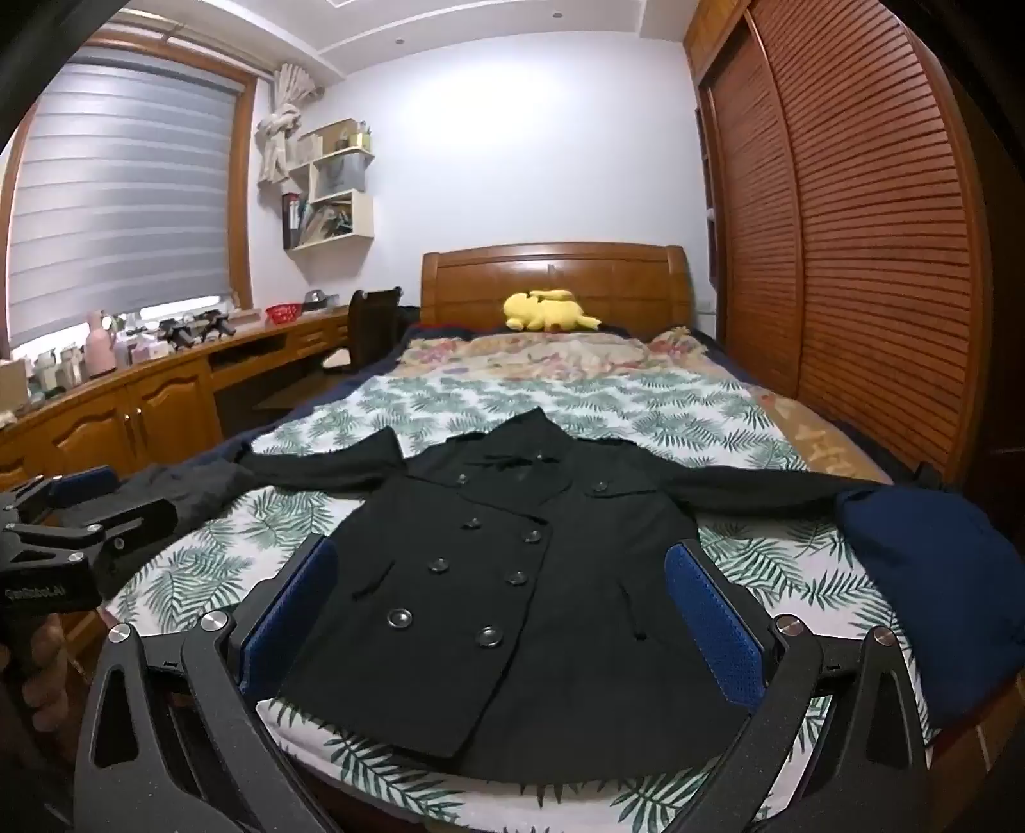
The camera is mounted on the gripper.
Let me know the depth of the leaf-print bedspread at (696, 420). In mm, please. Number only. 771
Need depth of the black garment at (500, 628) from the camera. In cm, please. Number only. 32.1
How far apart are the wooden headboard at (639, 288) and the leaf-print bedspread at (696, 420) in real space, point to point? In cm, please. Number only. 134.6
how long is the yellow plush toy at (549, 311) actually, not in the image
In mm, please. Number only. 381
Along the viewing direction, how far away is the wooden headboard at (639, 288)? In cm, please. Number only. 187.9
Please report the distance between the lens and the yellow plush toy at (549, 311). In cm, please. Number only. 181.7
